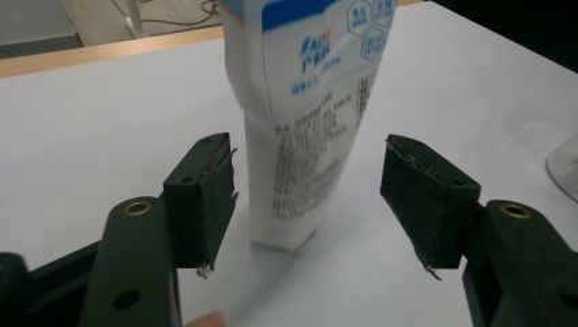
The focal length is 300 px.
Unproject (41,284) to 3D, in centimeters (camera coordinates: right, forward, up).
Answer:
(-5.1, 6.1, -2.5)

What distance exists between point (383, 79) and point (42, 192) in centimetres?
33.4

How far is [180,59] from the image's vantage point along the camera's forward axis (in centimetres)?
31.7

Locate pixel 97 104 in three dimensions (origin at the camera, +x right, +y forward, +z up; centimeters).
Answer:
(-16.5, 25.3, 5.1)

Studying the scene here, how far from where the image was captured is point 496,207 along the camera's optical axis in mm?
74

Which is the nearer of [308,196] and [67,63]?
[308,196]

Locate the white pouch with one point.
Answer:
[310, 130]

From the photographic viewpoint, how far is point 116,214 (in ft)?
0.225

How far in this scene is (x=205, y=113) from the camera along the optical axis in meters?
0.265

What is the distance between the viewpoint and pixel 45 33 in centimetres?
123.4

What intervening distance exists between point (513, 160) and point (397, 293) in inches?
7.86

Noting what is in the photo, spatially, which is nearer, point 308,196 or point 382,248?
point 308,196

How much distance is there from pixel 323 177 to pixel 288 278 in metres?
0.073

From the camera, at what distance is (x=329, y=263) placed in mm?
190

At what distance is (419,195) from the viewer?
89 millimetres

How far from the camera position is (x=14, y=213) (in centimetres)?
18.0

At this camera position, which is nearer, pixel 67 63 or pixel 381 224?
pixel 381 224

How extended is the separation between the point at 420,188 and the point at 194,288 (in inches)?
5.46
